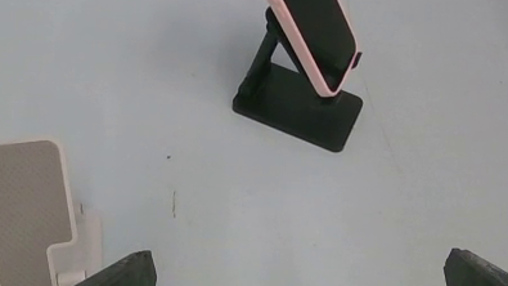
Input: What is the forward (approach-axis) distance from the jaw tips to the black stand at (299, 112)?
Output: 28.1 centimetres.
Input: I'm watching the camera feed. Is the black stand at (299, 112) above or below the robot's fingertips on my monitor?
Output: Above.
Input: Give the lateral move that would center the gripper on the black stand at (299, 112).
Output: Left: 0.3 centimetres.
